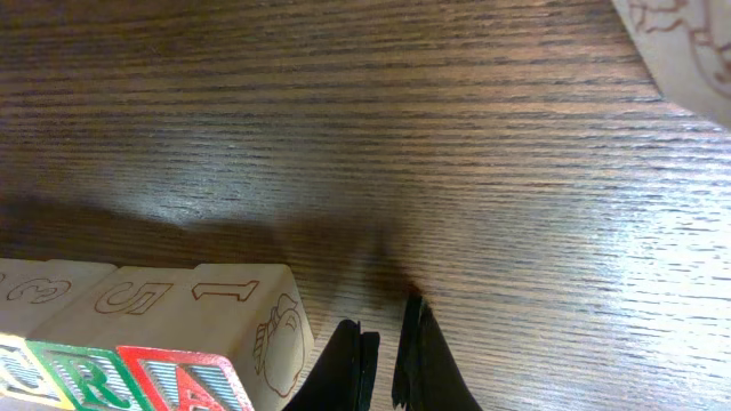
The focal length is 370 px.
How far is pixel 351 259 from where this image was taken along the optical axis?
0.092 m

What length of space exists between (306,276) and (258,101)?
47mm

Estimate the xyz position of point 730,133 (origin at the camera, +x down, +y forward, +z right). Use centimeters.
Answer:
(-1.2, 6.1, 6.1)

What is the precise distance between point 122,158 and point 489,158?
0.294 feet

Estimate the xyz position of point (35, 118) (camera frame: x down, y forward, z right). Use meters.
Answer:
(-0.023, 0.096, -0.085)

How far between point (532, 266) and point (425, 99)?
4.3 centimetres

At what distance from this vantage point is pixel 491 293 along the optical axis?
87 mm

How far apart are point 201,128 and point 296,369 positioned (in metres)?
0.066

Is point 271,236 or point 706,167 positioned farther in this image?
point 271,236

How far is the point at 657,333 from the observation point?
0.081m

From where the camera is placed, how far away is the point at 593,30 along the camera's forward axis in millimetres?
59

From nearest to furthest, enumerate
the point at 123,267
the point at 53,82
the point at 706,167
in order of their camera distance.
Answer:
the point at 706,167 → the point at 53,82 → the point at 123,267

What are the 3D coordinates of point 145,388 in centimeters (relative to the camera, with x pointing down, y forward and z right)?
(4.4, 8.8, -5.2)

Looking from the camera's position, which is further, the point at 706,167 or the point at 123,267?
the point at 123,267

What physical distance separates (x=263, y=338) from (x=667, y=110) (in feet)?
0.300

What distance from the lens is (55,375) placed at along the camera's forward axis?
0.312 ft

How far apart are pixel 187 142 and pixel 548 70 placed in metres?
0.078

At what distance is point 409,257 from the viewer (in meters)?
0.088

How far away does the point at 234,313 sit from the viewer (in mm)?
86

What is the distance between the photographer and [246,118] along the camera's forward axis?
0.265 feet

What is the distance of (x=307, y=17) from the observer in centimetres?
6.8

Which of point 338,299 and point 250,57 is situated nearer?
point 250,57

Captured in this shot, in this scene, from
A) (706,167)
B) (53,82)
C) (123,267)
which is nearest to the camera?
(706,167)
